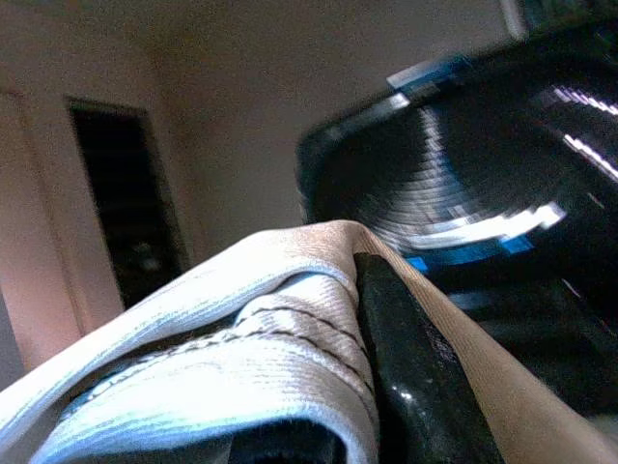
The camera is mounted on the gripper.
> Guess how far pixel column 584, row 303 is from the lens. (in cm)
49 cm
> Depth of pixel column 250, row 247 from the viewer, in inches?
3 in
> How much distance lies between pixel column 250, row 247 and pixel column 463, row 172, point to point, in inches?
23 in
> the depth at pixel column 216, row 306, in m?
0.06 m
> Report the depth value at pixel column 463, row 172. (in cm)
60 cm
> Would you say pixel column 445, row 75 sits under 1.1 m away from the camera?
Yes
